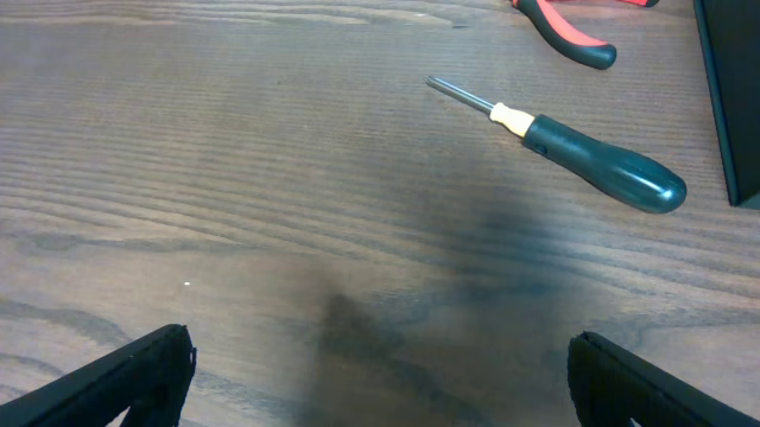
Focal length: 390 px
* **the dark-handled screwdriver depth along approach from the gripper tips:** 10.1 cm
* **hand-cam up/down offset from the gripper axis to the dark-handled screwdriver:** up 1.1 cm
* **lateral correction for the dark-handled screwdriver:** right 11.2 cm
